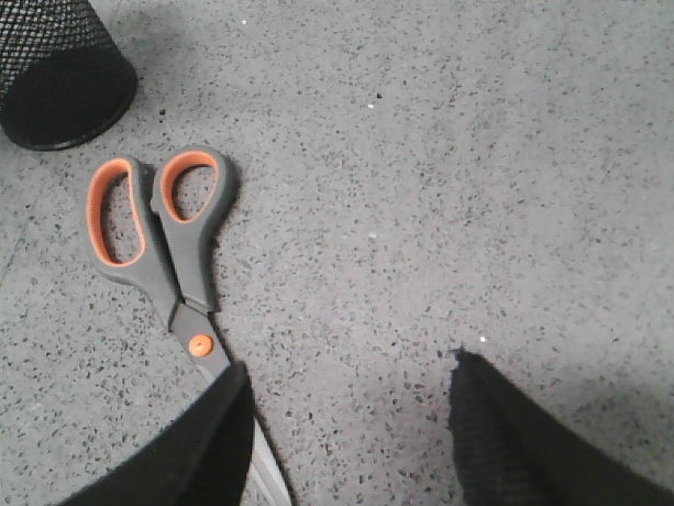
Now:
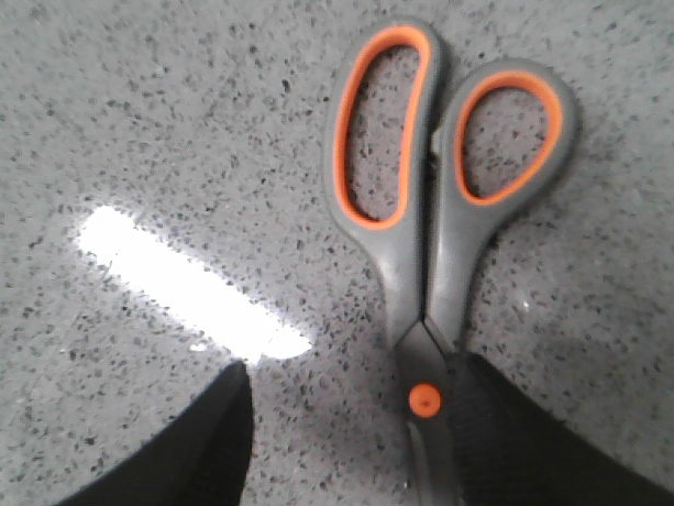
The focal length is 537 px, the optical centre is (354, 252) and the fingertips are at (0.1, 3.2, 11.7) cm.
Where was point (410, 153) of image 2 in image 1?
[137, 215]
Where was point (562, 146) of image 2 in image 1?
[222, 175]
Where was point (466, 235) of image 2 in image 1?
[188, 241]
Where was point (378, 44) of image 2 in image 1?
[102, 175]
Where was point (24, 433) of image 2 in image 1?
out of view
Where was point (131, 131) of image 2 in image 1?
out of view
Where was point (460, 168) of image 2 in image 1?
[172, 211]
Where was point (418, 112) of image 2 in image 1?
[134, 193]
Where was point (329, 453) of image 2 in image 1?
[154, 425]
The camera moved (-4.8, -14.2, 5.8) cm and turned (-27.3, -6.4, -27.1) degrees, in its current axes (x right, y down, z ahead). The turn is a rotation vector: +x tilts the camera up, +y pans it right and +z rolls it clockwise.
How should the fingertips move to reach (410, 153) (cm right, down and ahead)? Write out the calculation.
In image 1: (137, 215)
Lens distortion: small
Without the rotation = (137, 215) rotated by (27.3, 6.4, 27.1) degrees = (279, -162)
Parallax in y = -162 - 153 = -315 px
Pixels from centre = -162 - 252 = -414 px
Depth = (focal length * move down - pixels from centre * move ahead) / parallax = (537 * (-14.2) - (-414) * 5.8) / (-315) = (-7625.4 - (-2401.2)) / (-315) = -5224.2 / (-315) = 16.6 cm
Right of the camera = (x - centre x) * depth / focal length = (410 - 354) * 16.6 / 537 = 1.7 cm
Down from the camera = (y - centre y) * depth / focal length = (153 - 252) * 16.6 / 537 = -3.1 cm
Offset = (right, down, depth) - fingertips = (1.7, -3.1, 16.6) - (0.1, 3.2, 11.7) = (1.6, -6.3, 4.9) cm
If I closed now, would that point be between the fingertips? no
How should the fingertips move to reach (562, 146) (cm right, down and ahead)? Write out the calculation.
In image 1: (222, 175)
Lens distortion: small
Without the rotation = (222, 175) rotated by (27.3, 6.4, 27.1) degrees = (389, -170)
Parallax in y = -170 - 146 = -316 px
Pixels from centre = -170 - 252 = -422 px
Depth = (focal length * move down - pixels from centre * move ahead) / parallax = (537 * (-14.2) - (-422) * 5.8) / (-316) = (-7625.4 - (-2447.6)) / (-316) = -5177.8 / (-316) = 16.4 cm
Right of the camera = (x - centre x) * depth / focal length = (562 - 354) * 16.4 / 537 = 6.4 cm
Down from the camera = (y - centre y) * depth / focal length = (146 - 252) * 16.4 / 537 = -3.2 cm
Offset = (right, down, depth) - fingertips = (6.4, -3.2, 16.4) - (0.1, 3.2, 11.7) = (6.3, -6.4, 4.7) cm
If I closed now, would that point be between the fingertips? no
